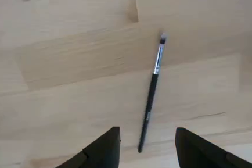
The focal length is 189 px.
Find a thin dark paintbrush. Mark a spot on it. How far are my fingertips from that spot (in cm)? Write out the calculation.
Where the fingertips would meet: at (150, 135), depth: about 10.9 cm
Thin dark paintbrush: at (150, 93), depth: about 20.8 cm
Forward = object depth - fingertip depth = 20.8 - 10.9 = 9.9 cm
Right of the fingertips: about 1.0 cm
Down from the fingertips: about -2.9 cm
Total distance = sqrt(forward^2 + right^2 + down^2) = sqrt(9.9^2 + 1.0^2 + (-2.9)^2) = 10.4 cm
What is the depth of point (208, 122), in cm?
22.7
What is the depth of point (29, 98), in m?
0.214
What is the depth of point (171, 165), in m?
0.259
